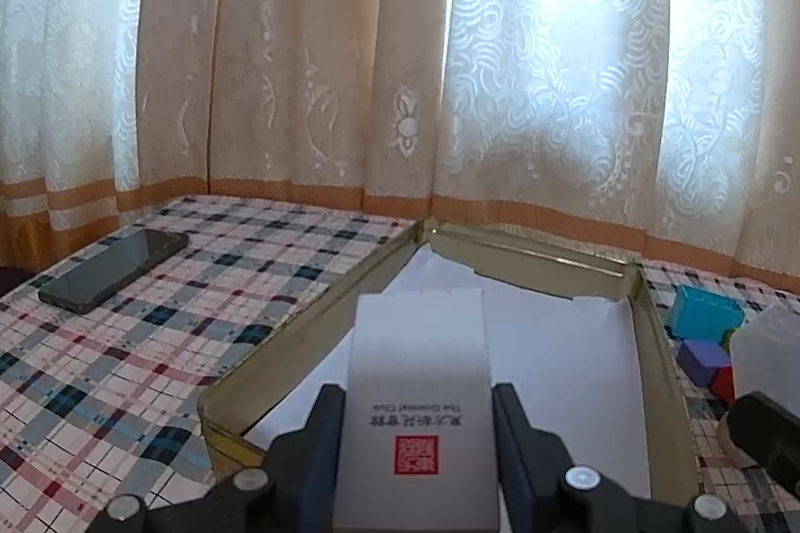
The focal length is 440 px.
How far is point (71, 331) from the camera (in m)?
0.246
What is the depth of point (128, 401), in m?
0.203
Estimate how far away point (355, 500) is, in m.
0.095
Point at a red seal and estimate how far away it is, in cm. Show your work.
Pixel: (417, 456)
Edge pixels: (394, 455), (438, 455)
Size in the image = 438 - 394 = 44 px
Real size ≈ 1.1 cm
Depth = focal length * real size / size in the image = 440 * 1.1 / 44 = 11.0 cm
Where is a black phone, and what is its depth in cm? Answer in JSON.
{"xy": [111, 271], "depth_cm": 31.9}
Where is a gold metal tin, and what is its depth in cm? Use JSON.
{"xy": [665, 368], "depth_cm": 21.5}
